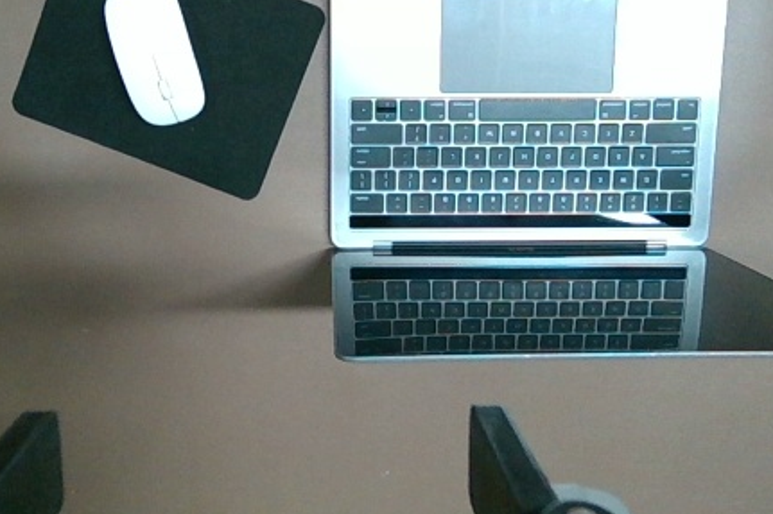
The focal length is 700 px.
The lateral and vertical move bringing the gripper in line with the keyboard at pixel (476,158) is 14 cm right and 3 cm up.
